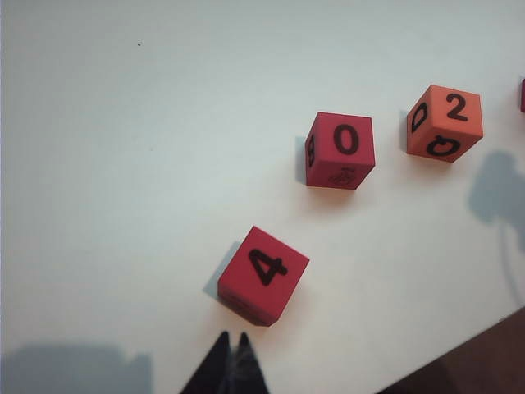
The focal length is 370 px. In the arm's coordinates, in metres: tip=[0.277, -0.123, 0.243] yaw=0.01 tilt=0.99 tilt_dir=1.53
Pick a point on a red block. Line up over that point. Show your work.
Red block: at (257, 282)
Spot straight below the gripper: (232, 379)
Error right in the picture ≈ 0.014 m
Error up in the picture ≈ 0.061 m
Picture right, in the arm's axes = (cos(yaw), sin(yaw)) = (cos(0.01), sin(0.01)) = (1.000, 0.010)
Picture up, in the arm's axes = (-sin(yaw), cos(yaw)) = (-0.010, 1.000)
Move = error right × picture right + error up × picture up = 0.014 × (1.000, 0.010) + 0.061 × (-0.010, 1.000) = (0.013, 0.061) m
Target = tip + move = (0.277, -0.123) + (0.013, 0.061) = (0.290, -0.062) m
Length of the move = √(0.013² + 0.061²) = 0.062 m
Lined up to begin with (within 0.02 m)? 0.062 ≥ 0.02, so no
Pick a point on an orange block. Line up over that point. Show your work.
Orange block: at (444, 122)
Spot straight below the gripper: (232, 379)
Error right in the picture ≈ 0.183 m
Error up in the picture ≈ 0.219 m
Picture right, in the arm's axes = (cos(yaw), sin(yaw)) = (cos(0.01), sin(0.01)) = (1.000, 0.010)
Picture up, in the arm's axes = (-sin(yaw), cos(yaw)) = (-0.010, 1.000)
Move = error right × picture right + error up × picture up = 0.183 × (1.000, 0.010) + 0.219 × (-0.010, 1.000) = (0.181, 0.221) m
Target = tip + move = (0.277, -0.123) + (0.181, 0.221) = (0.458, 0.098) m
Length of the move = √(0.181² + 0.221²) = 0.286 m
Lined up to begin with (within 0.02 m)? 0.286 ≥ 0.02, so no
